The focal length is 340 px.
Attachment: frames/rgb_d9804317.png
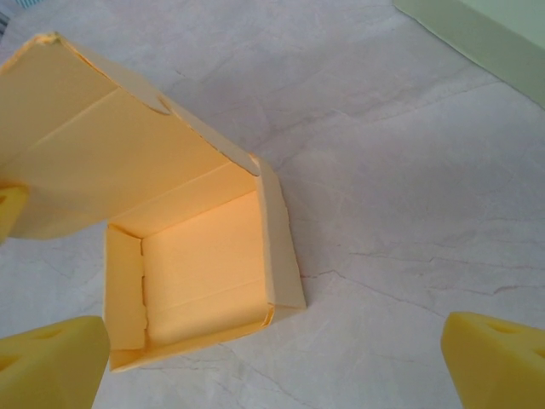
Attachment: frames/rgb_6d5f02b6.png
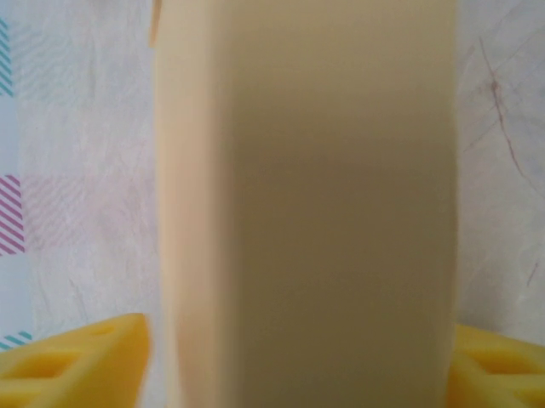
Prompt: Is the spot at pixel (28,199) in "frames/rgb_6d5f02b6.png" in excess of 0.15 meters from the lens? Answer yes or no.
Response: yes

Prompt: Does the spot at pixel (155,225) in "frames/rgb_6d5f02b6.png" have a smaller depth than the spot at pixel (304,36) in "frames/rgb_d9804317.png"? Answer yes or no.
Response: yes

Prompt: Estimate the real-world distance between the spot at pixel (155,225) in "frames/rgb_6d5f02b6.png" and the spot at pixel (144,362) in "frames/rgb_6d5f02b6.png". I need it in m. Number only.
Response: 0.116

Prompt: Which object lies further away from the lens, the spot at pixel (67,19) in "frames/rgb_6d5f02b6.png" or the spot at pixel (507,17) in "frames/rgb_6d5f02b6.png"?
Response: spot at pixel (67,19) in "frames/rgb_6d5f02b6.png"

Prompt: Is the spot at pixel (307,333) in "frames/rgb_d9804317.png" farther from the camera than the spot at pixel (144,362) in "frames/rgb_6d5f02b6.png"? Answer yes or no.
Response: yes

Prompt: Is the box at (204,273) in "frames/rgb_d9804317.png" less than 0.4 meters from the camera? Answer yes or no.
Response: yes

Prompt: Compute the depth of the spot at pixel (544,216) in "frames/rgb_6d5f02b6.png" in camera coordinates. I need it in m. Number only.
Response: 0.087

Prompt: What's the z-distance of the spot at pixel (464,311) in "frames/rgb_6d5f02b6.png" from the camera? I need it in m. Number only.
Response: 0.100

